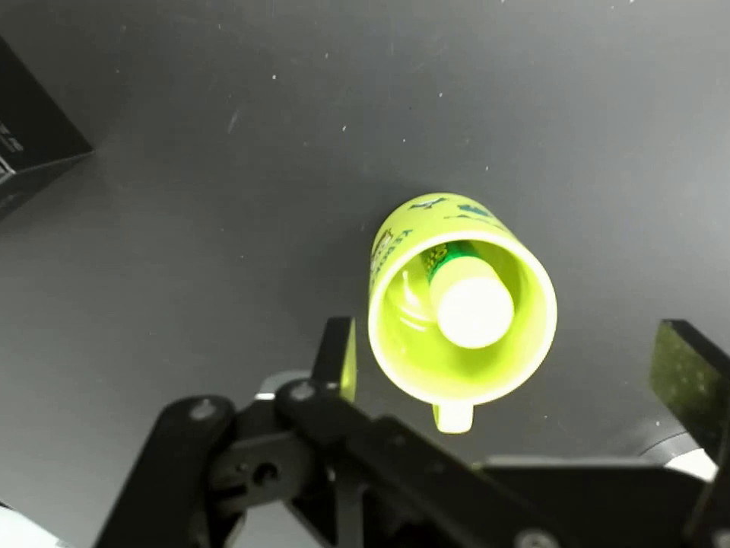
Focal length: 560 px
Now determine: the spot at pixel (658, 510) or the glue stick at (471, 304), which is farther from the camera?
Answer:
The glue stick at (471, 304).
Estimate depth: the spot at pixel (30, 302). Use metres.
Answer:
Around 0.354m.
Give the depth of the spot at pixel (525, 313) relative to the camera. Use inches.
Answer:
Around 10.0in.
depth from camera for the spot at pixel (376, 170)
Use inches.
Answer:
Around 12.7in.
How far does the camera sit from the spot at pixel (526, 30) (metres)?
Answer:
Around 0.297m.
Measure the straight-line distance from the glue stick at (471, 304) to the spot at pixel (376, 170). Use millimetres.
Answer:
Around 130mm.
